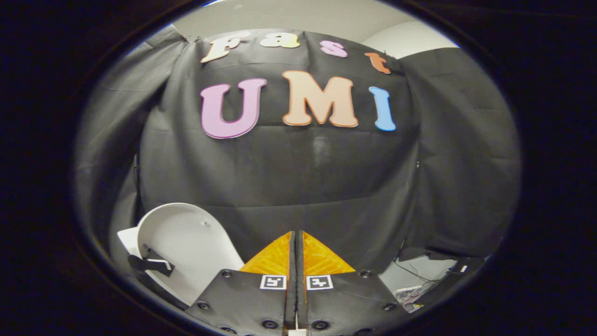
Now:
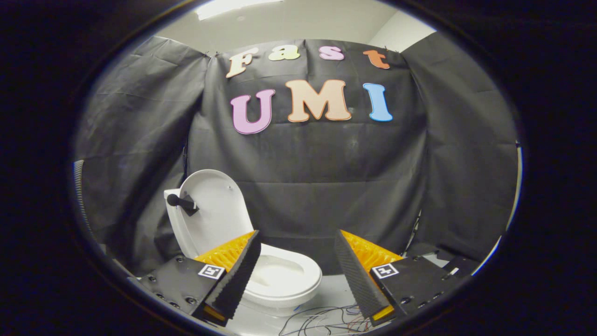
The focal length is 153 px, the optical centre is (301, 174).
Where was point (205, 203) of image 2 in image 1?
[181, 254]
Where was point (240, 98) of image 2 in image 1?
[215, 88]
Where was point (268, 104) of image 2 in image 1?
[255, 98]
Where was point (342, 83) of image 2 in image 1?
[349, 82]
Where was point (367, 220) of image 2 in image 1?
[368, 237]
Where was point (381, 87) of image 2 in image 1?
[386, 93]
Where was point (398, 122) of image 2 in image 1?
[398, 132]
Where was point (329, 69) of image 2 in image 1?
[331, 65]
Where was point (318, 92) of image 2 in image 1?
[323, 90]
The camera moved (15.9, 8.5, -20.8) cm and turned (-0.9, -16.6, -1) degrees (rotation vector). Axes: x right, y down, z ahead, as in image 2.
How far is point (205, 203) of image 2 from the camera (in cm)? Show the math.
Match in image 1: (181, 254)
Lens distortion: too large to triangulate
Depth by eye ≈ 51.4 cm
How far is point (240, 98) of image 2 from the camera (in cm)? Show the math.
Match in image 1: (215, 88)
Lens distortion: too large to triangulate
Depth by eye ≈ 79.8 cm
